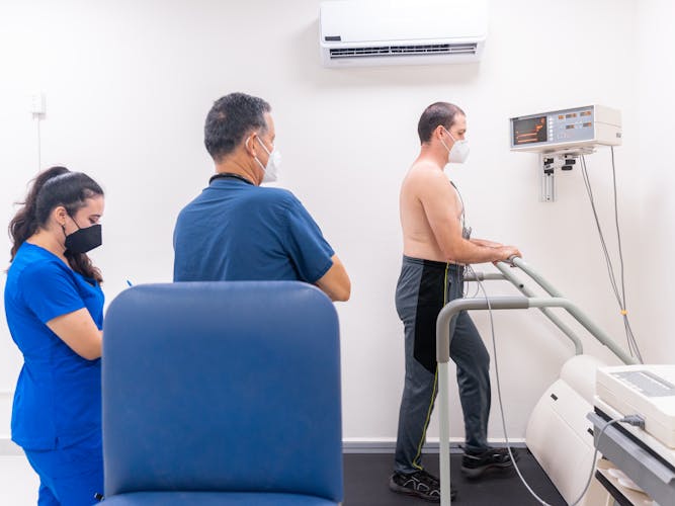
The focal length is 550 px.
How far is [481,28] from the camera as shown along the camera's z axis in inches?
106

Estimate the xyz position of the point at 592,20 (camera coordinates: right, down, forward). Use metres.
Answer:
(1.29, -1.17, 2.83)

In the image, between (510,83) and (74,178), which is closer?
(74,178)

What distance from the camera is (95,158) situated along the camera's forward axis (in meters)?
2.96

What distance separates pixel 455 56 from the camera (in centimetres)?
279

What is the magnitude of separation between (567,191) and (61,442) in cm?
252

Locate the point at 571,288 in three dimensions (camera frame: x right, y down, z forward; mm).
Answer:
(1206, 185, 2897)

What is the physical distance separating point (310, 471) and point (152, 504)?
289 millimetres

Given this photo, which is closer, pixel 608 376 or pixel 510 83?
pixel 608 376

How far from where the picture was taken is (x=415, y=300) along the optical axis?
2.35 m

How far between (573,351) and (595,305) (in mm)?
266

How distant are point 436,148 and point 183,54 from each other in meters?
1.46

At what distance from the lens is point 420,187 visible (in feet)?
7.58

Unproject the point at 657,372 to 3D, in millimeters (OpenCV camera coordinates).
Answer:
(786, 295, 1386)

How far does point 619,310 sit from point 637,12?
1489mm

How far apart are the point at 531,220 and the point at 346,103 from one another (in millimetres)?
1135

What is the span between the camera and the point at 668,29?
8.12ft

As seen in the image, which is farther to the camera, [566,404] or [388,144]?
[388,144]

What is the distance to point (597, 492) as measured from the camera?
1.72m

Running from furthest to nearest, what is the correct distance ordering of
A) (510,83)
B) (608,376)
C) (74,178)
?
(510,83)
(74,178)
(608,376)

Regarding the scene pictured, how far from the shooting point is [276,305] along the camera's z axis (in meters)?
1.01

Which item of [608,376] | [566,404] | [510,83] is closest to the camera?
[608,376]

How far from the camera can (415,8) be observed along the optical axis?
8.92ft
